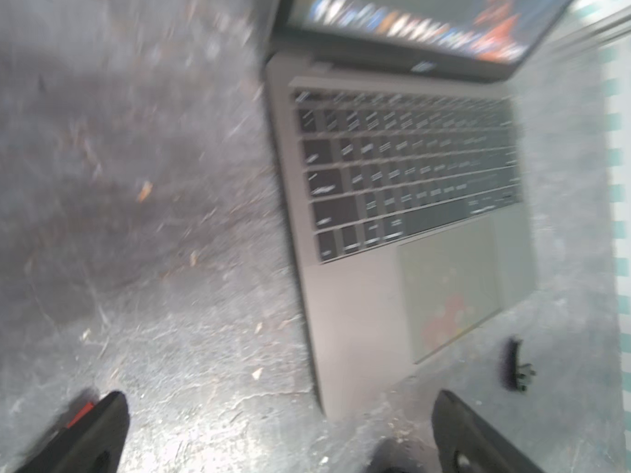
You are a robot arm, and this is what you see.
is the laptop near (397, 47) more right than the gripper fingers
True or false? True.
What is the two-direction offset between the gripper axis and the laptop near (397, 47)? 8.8cm to the right; 10.2cm up.
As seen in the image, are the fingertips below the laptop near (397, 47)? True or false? True.
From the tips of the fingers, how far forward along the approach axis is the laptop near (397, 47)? 19.8cm.
